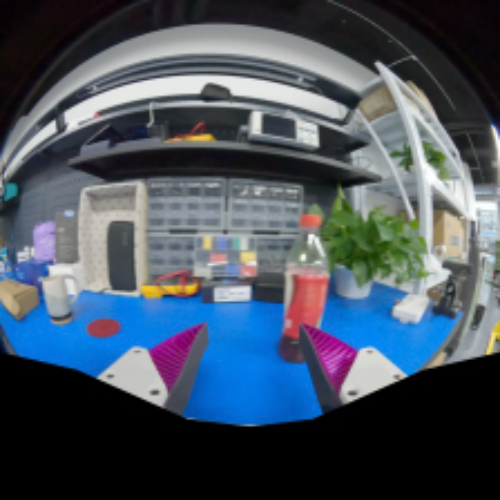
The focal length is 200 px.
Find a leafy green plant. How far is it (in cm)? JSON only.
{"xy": [380, 246], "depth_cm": 41.6}
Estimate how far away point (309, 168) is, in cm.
64.8
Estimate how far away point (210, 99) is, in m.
0.534
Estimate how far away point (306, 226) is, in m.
0.258
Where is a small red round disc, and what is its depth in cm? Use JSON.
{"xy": [101, 329], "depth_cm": 28.6}
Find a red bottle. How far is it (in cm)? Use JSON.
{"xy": [309, 268], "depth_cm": 24.9}
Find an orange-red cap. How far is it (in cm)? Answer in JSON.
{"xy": [309, 219], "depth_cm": 25.5}
